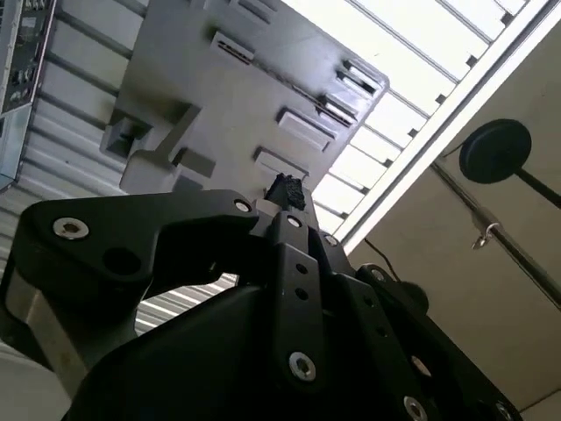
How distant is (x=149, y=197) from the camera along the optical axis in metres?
0.089

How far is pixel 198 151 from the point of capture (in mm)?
357

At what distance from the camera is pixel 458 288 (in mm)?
1598

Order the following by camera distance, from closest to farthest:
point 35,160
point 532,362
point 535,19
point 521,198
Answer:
point 535,19 < point 35,160 < point 521,198 < point 532,362

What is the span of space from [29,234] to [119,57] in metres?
0.307

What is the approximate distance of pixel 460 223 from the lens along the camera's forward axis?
1396mm

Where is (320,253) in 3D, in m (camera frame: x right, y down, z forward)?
(0.013, 0.014, 0.114)

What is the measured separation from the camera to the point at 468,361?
90 mm

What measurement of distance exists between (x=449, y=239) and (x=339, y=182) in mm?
1240

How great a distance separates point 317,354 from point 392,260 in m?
1.514

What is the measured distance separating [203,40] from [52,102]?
165 millimetres

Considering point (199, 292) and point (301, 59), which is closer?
point (301, 59)

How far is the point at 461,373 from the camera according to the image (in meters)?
0.084

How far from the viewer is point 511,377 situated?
6.572 ft

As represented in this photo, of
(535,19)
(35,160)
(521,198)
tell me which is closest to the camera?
(535,19)

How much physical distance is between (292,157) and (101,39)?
206 millimetres

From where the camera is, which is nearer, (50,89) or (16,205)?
(50,89)

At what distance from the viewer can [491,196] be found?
4.362ft

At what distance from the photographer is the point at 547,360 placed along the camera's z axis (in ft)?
6.340

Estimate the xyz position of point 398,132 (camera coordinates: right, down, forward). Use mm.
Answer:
(122, -80, 356)

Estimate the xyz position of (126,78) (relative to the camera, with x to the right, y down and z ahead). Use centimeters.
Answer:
(-14.3, -12.3, 32.1)

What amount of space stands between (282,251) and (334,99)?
26.4cm

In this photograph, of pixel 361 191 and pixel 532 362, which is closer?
pixel 361 191
